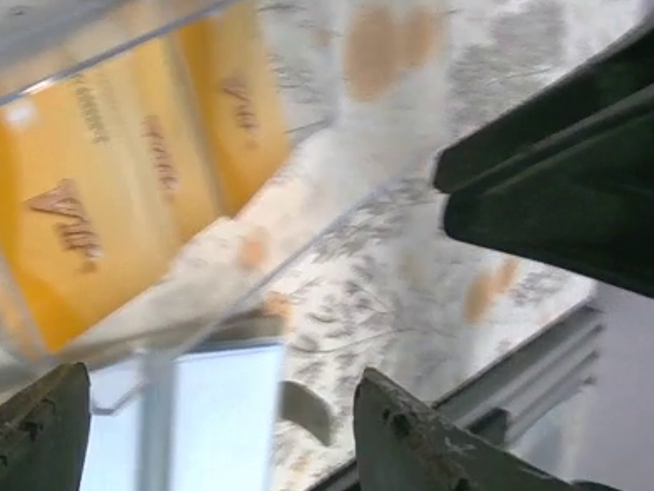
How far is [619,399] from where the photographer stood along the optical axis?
76.7 centimetres

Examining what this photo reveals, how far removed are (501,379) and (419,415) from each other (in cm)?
50.0

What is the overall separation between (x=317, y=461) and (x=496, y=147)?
0.783 feet

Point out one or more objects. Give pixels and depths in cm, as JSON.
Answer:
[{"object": "cards", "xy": [84, 197], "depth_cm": 22.2}, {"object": "holder", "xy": [316, 0], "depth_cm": 32.6}]

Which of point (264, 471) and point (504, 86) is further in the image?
point (504, 86)

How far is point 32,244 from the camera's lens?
0.210 meters

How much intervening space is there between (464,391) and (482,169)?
335 millimetres

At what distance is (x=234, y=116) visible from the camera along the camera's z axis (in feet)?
0.908

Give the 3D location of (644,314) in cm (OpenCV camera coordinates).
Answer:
(30.3, 6.8, 73.5)

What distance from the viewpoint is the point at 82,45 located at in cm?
23.8

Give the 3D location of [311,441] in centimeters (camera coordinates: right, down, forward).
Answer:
(-1.0, 11.0, 39.9)

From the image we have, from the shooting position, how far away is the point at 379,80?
377 mm

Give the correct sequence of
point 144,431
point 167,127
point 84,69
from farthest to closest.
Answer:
1. point 144,431
2. point 167,127
3. point 84,69

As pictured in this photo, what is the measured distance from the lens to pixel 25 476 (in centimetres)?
9.5

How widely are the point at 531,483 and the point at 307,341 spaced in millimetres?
291

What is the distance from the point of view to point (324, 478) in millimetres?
420

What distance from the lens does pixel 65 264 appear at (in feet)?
0.726

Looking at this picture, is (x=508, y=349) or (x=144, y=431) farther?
(x=508, y=349)
